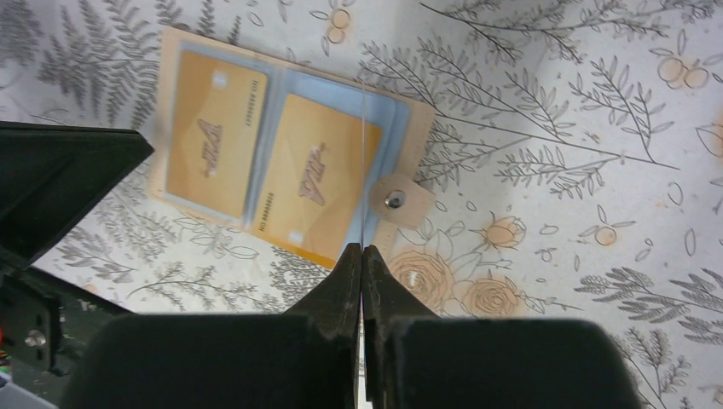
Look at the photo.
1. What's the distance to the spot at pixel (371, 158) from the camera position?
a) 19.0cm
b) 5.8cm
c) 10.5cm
a
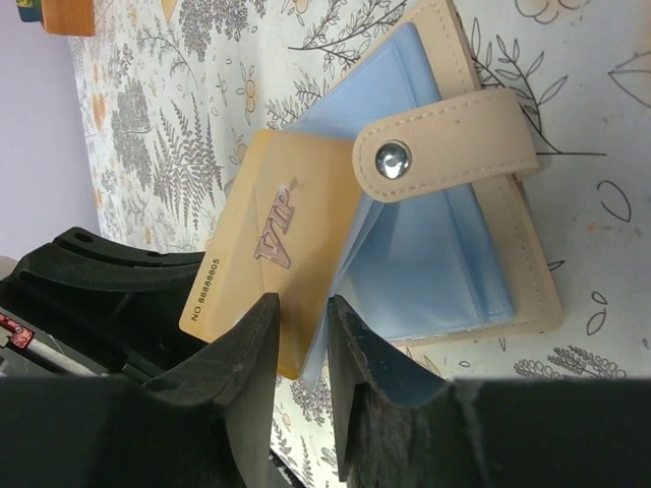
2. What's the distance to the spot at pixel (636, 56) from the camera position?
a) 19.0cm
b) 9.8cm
b
